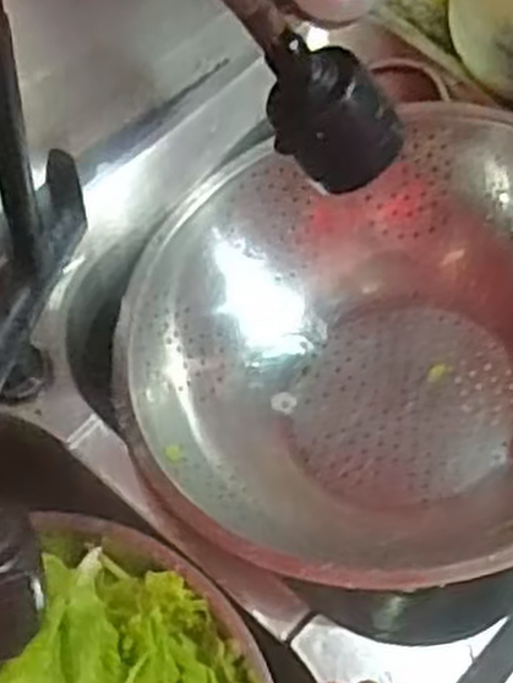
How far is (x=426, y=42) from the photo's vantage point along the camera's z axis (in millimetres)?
747

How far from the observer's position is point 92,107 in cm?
65.8

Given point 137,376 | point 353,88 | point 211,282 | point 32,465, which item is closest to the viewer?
point 353,88

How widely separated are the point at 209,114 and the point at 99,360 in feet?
0.638

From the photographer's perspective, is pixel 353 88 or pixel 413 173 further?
pixel 413 173

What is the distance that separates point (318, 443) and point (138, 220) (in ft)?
0.667

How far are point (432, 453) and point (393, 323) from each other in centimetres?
11.9

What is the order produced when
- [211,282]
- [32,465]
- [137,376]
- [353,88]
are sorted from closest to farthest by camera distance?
[353,88] < [32,465] < [137,376] < [211,282]

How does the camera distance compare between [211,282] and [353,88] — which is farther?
[211,282]

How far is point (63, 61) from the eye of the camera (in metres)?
0.639

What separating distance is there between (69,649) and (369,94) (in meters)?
0.326

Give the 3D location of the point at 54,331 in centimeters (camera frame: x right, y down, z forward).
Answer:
(-13.0, -0.5, 62.1)

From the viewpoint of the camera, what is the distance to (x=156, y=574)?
0.543 meters

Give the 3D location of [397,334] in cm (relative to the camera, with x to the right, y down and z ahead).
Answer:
(10.9, -0.4, 73.6)

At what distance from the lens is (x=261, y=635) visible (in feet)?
1.759

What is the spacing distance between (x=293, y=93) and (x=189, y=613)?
11.51 inches

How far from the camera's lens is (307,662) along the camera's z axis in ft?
1.730

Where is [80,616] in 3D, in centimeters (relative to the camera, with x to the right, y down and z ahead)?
(-10.0, 15.5, 52.4)

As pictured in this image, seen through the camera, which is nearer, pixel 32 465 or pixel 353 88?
pixel 353 88

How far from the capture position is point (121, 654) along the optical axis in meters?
0.527

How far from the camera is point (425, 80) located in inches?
29.50

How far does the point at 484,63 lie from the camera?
718 mm

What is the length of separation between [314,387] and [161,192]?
7.08 inches
